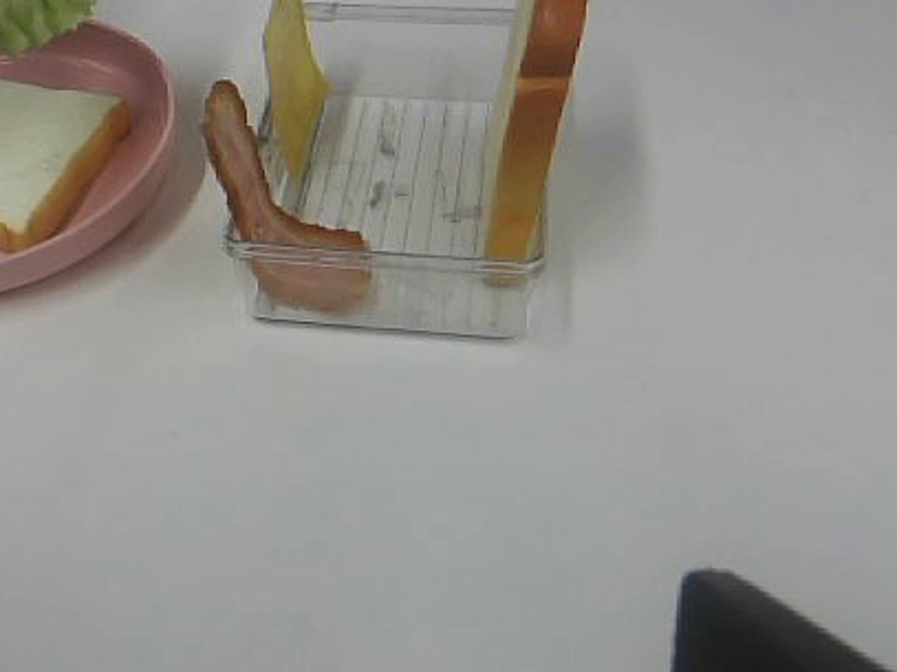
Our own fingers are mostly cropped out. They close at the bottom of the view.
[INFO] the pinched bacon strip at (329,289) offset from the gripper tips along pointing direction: 0.347 m.
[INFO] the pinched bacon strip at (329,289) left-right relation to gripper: Right.
